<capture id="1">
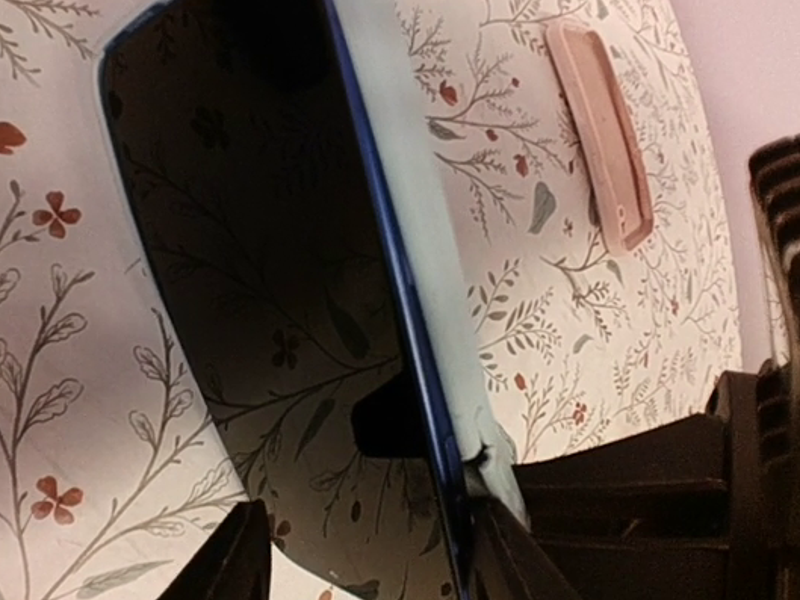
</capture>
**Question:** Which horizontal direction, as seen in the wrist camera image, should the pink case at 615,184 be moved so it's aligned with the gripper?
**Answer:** left

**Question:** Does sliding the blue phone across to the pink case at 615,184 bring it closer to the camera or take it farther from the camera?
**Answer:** farther

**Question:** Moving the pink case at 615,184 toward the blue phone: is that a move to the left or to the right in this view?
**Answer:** left

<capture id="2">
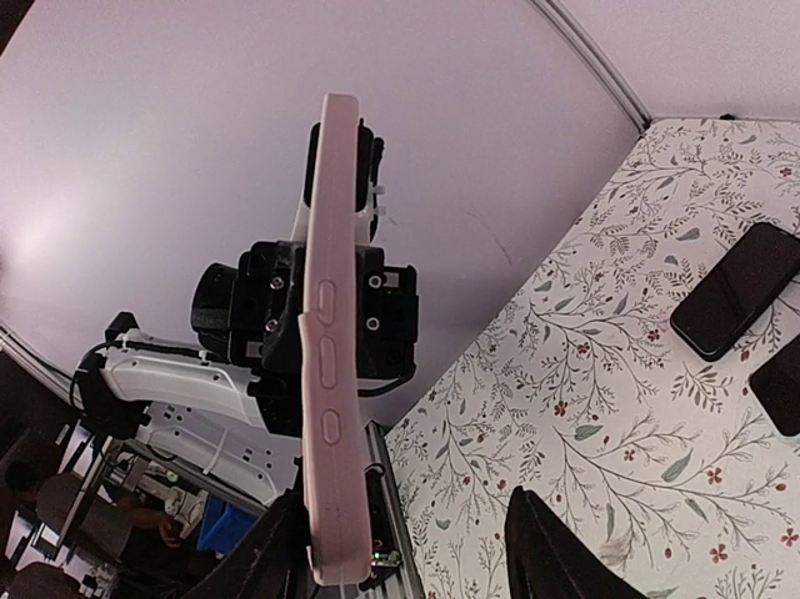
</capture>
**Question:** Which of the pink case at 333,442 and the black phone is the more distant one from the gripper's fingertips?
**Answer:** the black phone

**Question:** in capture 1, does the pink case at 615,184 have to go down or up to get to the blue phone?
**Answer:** down

